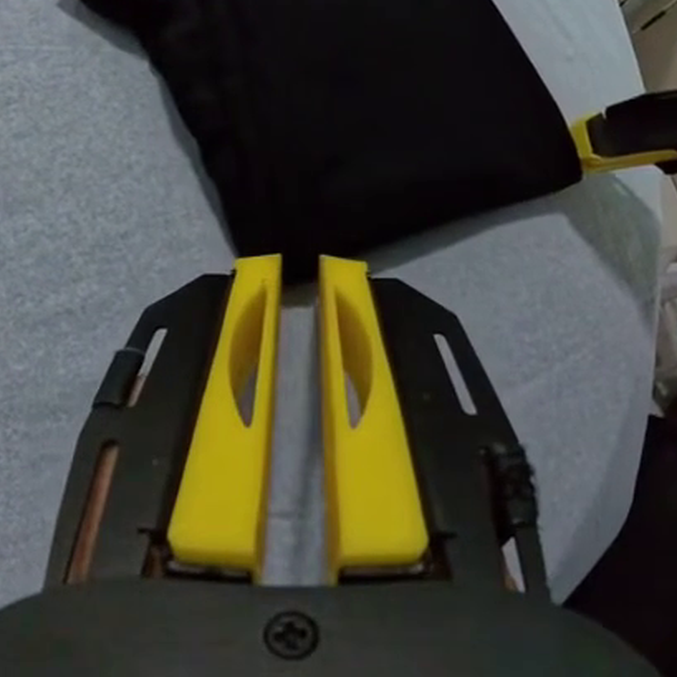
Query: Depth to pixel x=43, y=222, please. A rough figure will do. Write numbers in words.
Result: Six inches.
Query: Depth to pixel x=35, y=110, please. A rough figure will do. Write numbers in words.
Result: Six inches.
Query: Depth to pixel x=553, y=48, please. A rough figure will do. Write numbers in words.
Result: Eleven inches.
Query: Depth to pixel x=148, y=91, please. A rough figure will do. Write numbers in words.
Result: Seven inches.
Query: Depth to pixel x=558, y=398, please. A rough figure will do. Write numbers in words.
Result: Nine inches.
